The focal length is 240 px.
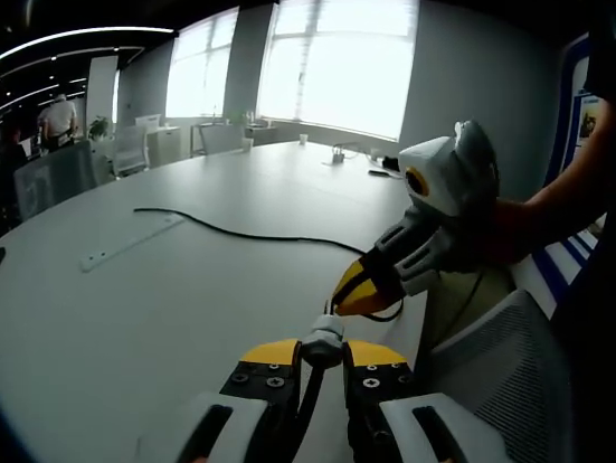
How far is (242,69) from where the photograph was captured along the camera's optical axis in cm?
280.1

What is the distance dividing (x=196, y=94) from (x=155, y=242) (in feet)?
13.802

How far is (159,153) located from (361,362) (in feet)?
12.744

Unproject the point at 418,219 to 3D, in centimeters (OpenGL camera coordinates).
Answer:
(10.8, 1.2, -21.3)

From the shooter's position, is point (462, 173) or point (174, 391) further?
point (174, 391)

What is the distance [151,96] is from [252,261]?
5.896m

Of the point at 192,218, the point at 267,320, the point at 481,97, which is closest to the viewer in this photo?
the point at 267,320

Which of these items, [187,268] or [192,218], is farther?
[192,218]

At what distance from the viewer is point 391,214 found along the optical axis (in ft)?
2.409

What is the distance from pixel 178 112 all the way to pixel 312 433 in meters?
5.109

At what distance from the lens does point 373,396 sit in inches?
2.45

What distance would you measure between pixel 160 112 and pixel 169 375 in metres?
5.567

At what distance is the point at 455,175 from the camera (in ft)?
0.479

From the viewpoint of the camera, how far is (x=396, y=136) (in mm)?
2269

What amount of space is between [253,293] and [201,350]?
0.131 meters

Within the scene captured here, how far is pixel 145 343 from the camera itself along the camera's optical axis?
239 mm

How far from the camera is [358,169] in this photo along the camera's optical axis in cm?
128.5

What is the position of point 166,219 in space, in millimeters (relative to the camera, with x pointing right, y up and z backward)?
(-371, 32, -538)

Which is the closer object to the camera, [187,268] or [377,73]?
[187,268]

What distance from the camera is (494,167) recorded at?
0.455 ft

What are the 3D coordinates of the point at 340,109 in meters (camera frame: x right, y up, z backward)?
(0.358, 1.418, -2.461)

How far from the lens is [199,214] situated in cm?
58.6

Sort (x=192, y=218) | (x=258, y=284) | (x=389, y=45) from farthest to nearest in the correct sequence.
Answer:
(x=389, y=45) → (x=192, y=218) → (x=258, y=284)
